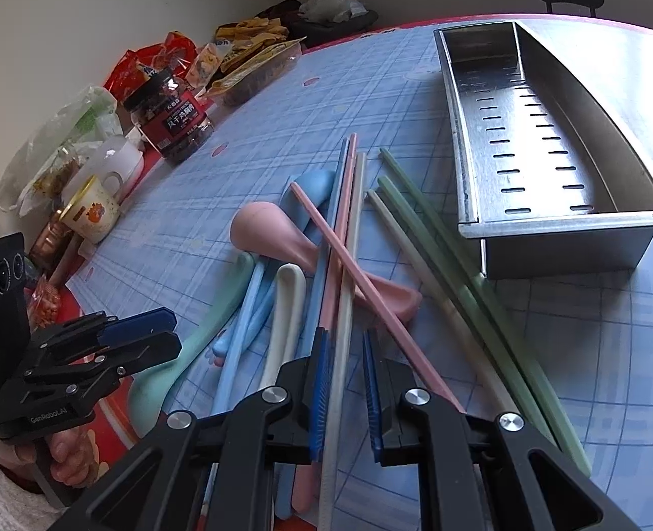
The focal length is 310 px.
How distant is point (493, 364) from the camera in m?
0.103

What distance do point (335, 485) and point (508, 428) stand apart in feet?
0.252

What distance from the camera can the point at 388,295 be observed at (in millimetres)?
137

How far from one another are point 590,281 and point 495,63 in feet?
0.840

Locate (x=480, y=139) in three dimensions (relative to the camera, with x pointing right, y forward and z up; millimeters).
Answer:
(102, 178, 84)

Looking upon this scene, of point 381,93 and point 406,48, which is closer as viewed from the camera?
point 381,93

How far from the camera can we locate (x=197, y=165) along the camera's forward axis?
377mm

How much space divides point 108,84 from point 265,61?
0.567 metres

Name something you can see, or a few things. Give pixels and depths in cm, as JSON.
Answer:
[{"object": "cream chopstick", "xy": [341, 375], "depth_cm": 12.8}, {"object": "pink spoon", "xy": [285, 234], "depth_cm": 17.7}, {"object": "cup", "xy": [93, 214], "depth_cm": 38.3}, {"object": "steel utensil tray", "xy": [548, 163], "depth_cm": 14.3}]

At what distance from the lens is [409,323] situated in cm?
13.3

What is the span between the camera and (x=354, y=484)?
10.2 centimetres

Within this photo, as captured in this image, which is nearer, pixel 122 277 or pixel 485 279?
pixel 485 279

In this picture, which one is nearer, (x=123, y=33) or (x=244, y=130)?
(x=244, y=130)

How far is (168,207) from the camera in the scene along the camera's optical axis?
342 millimetres

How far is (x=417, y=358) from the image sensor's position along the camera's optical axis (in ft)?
0.368

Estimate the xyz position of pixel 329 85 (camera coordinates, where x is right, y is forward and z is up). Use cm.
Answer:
(0.1, 34.8, 22.8)

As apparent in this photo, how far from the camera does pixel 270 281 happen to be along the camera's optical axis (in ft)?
0.586

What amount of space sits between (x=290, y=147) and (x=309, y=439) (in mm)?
264
